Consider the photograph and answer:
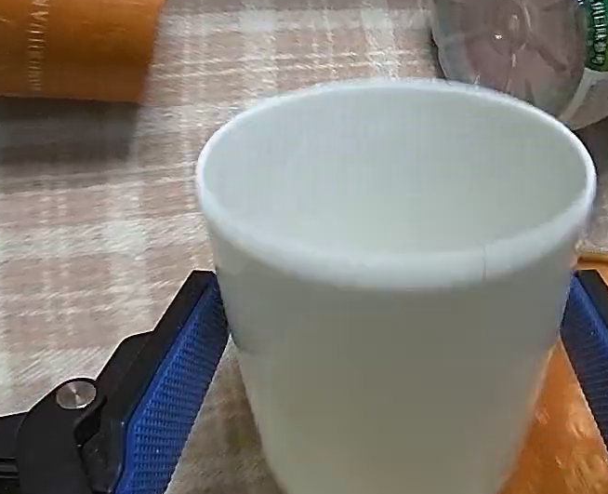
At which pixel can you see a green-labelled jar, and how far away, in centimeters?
(574,13), 14.1 centimeters

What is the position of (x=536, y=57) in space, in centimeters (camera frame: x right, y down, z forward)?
(7.3, -5.8, 16.1)

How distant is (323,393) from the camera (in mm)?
94

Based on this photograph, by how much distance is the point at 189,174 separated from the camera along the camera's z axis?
183mm

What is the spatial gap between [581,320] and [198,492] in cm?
12.1

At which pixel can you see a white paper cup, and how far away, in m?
[396,330], 0.081 m

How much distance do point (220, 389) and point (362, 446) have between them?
0.079 meters

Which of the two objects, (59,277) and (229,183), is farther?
(59,277)

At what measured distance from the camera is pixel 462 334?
0.082 meters

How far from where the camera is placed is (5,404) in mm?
154

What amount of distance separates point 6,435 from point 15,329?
91mm

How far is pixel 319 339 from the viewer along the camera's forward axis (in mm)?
86

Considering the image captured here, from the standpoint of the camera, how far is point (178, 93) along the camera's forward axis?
0.618 ft

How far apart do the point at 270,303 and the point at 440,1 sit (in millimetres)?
156

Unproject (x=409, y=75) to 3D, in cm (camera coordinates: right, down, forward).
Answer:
(4.0, -6.5, 21.0)

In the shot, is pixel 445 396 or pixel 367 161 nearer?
pixel 445 396

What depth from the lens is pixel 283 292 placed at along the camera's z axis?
0.085m

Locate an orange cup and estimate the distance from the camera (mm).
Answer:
(26, 13), 129 mm

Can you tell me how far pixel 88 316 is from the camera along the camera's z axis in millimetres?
166
